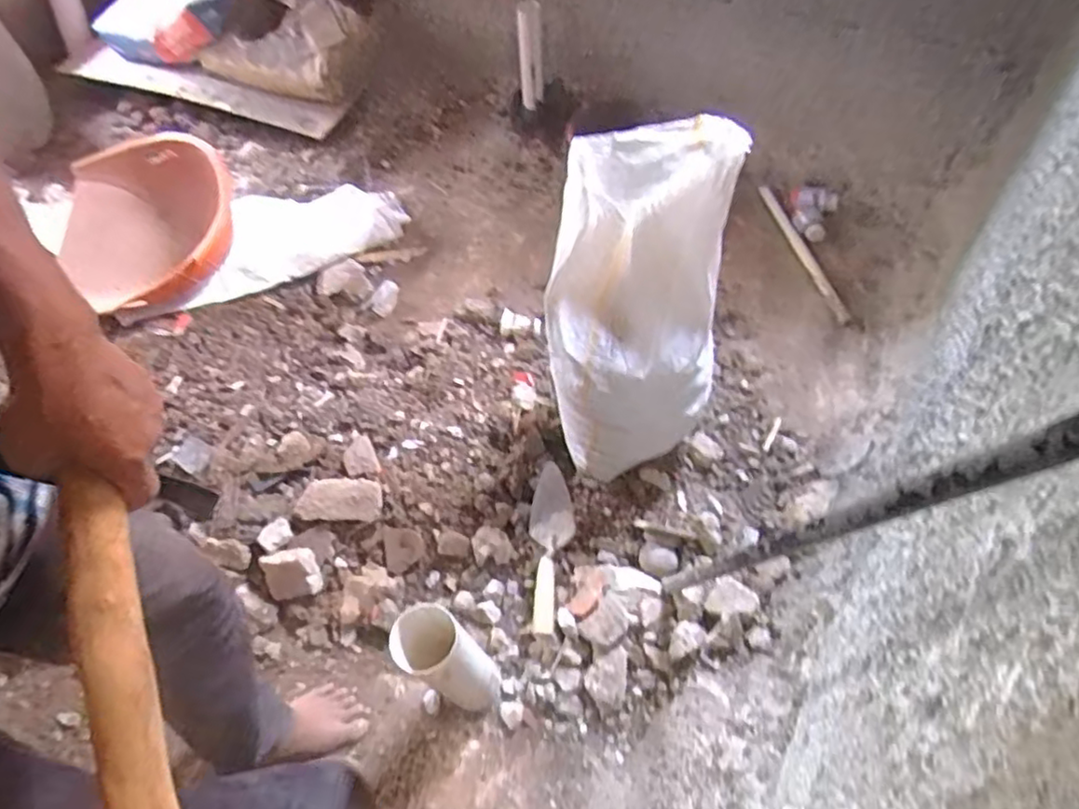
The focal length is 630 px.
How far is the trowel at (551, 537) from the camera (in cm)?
114.7
